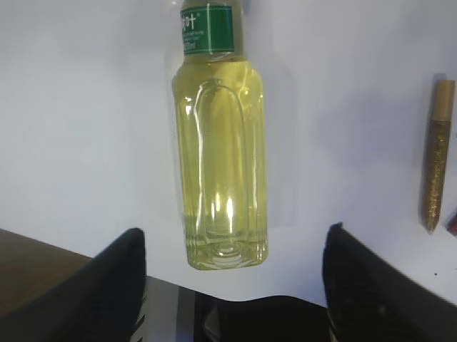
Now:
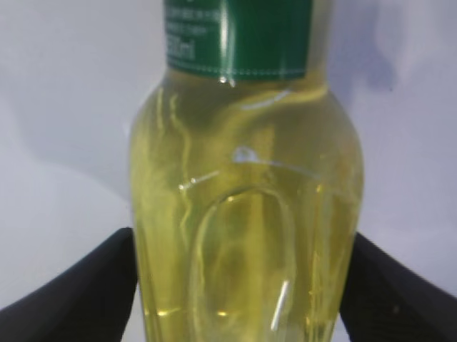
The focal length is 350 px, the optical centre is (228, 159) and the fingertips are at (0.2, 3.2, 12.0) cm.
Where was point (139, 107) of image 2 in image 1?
[174, 75]
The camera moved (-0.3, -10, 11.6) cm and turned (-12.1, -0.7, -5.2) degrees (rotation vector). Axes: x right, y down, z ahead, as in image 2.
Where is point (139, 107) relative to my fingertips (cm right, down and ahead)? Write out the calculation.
In image 1: (174, 75)
Lens distortion: small
Corrected for the turn = (174, 75) rotated by (12.1, 0.7, 5.2) degrees = (186, -13)
Shift in y = -13 - 107 = -120 px
Pixels from centre = -13 - 159 = -172 px
Depth = (focal length · move down - pixels from centre · move ahead) / shift = (350 · (-10) - (-172) · 11.6) / (-120) = (-3500 - (-1995.2)) / (-120) = -1504.8 / (-120) = 12.5 cm
Right of the camera = (x - centre x) · depth / focal length = (139 - 228) · 12.5 / 350 = -3.2 cm
Down from the camera = (y - centre y) · depth / focal length = (107 - 159) · 12.5 / 350 = -1.9 cm
From the fingertips = (right, down, depth) - fingertips = (-3.2, -1.9, 12.5) - (0.2, 3.2, 12.0) = (-3.4, -5.1, 0.5) cm
Is that point where the fingertips would close? no
